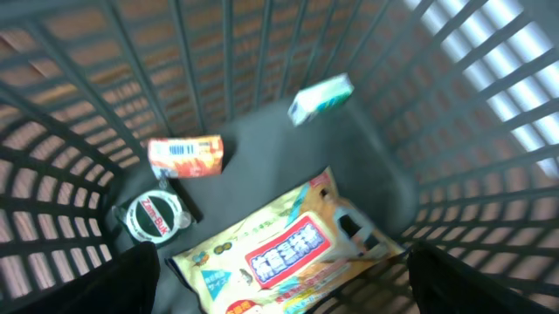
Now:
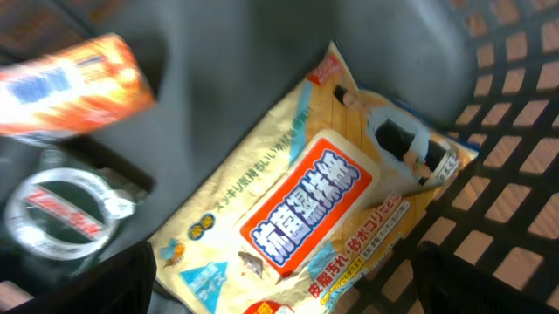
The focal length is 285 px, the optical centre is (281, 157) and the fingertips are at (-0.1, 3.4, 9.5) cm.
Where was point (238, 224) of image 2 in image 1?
[245, 252]
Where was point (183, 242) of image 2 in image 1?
[209, 254]
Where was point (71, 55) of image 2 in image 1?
[197, 139]
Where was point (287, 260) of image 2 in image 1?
[268, 280]
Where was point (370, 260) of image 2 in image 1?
[317, 291]
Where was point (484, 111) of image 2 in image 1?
[417, 230]
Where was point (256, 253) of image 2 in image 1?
[250, 272]
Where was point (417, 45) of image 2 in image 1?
[384, 182]
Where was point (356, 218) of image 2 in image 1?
[316, 267]
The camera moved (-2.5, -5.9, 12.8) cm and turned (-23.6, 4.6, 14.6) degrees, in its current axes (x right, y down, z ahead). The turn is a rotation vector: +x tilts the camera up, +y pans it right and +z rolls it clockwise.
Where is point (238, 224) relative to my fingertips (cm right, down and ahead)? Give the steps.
Match in image 1: (245, 252)
Lens distortion: small
Corrected for the turn = (245, 252) rotated by (23.6, -4.6, -14.6) degrees = (234, 141)
Parallax in y = 141 - 224 = -83 px
Pixels from centre = 141 - 157 = -16 px
Depth = (focal length * move down - pixels from centre * move ahead) / parallax = (285 * (-5.9) - (-16) * 12.8) / (-83) = (-1681.5 - (-204.8)) / (-83) = -1476.7 / (-83) = 17.8 cm
Right of the camera = (x - centre x) * depth / focal length = (238 - 281) * 17.8 / 285 = -2.7 cm
Down from the camera = (y - centre y) * depth / focal length = (224 - 157) * 17.8 / 285 = 4.2 cm
From the fingertips = (right, down, depth) - fingertips = (-2.7, 4.2, 17.8) - (-0.1, 3.4, 9.5) = (-2.6, 0.8, 8.3) cm
Between the fingers? no
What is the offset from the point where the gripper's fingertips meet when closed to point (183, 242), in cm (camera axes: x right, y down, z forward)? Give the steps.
Match in image 1: (209, 254)
Lens distortion: small
Corrected for the turn = (209, 254) rotated by (23.6, -4.6, -14.6) degrees = (201, 152)
Parallax in y = 152 - 242 = -90 px
Pixels from centre = 152 - 157 = -5 px
Depth = (focal length * move down - pixels from centre * move ahead) / parallax = (285 * (-5.9) - (-5) * 12.8) / (-90) = (-1681.5 - (-64)) / (-90) = -1617.5 / (-90) = 18.0 cm
Right of the camera = (x - centre x) * depth / focal length = (183 - 281) * 18.0 / 285 = -6.2 cm
Down from the camera = (y - centre y) * depth / focal length = (242 - 157) * 18.0 / 285 = 5.4 cm
From the fingertips = (right, down, depth) - fingertips = (-6.2, 5.4, 18.0) - (-0.1, 3.4, 9.5) = (-6.1, 2.0, 8.5) cm
Between the fingers? no
